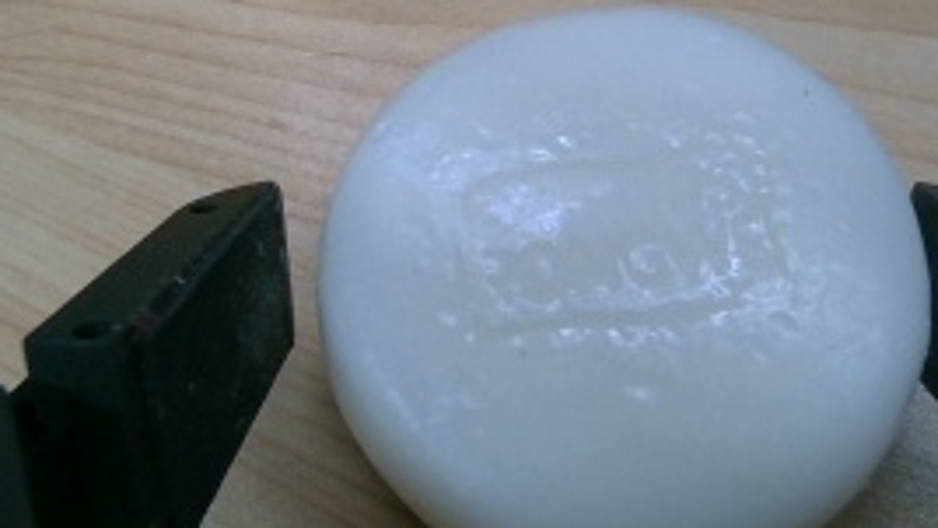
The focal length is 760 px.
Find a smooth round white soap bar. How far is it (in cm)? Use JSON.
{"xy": [628, 291], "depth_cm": 6.6}
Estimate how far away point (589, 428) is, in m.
0.07
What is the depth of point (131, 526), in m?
0.06
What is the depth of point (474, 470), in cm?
7.0
